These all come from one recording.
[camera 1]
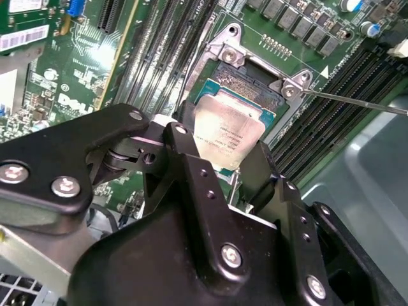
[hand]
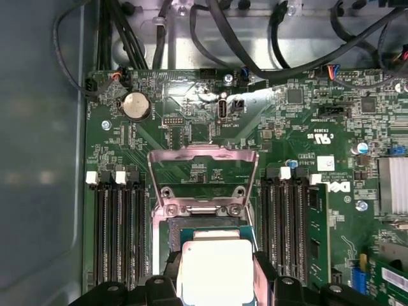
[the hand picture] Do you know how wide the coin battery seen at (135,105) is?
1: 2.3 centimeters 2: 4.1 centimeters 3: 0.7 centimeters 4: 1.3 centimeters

1

